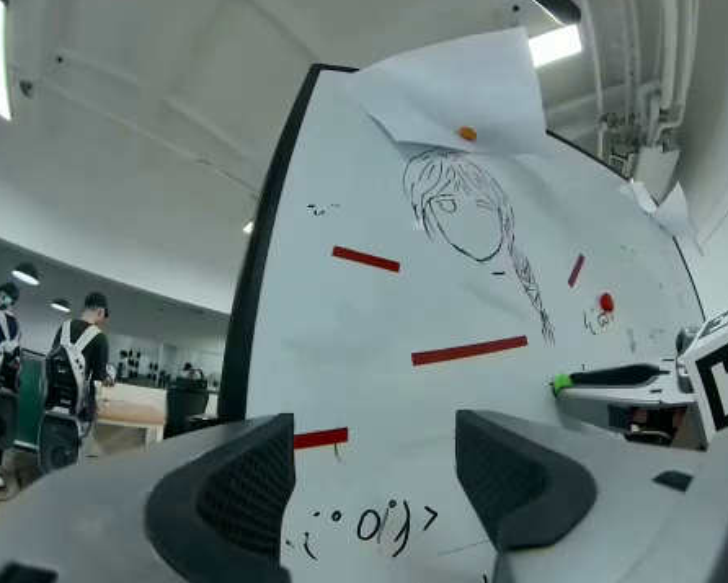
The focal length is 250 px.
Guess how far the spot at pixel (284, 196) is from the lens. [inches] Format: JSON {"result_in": 9.4}
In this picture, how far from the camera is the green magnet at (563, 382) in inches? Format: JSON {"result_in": 7.7}
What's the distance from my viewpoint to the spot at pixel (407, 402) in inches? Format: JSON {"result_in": 7.2}
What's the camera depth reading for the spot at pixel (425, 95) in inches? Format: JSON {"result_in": 13.6}
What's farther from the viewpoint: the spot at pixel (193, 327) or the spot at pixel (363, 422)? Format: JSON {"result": "spot at pixel (193, 327)"}
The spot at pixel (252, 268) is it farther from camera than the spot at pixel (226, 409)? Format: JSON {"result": true}
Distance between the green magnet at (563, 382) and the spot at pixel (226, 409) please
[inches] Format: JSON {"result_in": 11.9}
